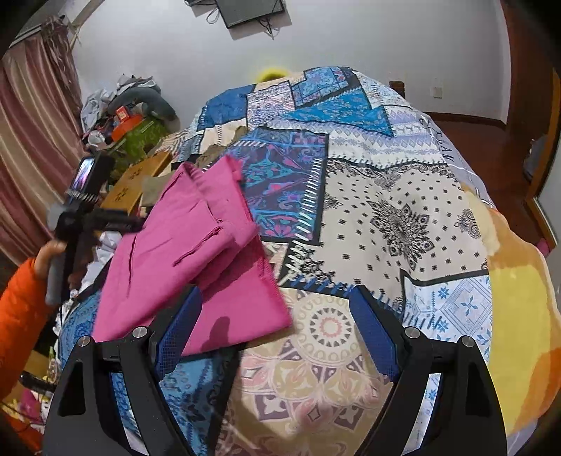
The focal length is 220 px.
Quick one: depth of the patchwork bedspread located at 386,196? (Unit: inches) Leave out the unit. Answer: 11.6
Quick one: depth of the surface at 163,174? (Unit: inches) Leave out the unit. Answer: 25.2
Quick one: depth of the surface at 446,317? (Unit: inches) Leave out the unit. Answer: 6.3
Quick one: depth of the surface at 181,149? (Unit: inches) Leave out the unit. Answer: 26.3
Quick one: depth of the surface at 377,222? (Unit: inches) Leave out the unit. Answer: 8.9
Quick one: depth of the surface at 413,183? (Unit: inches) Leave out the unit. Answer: 10.4
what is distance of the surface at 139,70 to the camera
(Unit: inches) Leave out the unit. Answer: 45.3
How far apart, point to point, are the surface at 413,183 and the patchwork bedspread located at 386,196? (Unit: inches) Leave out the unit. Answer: 2.0
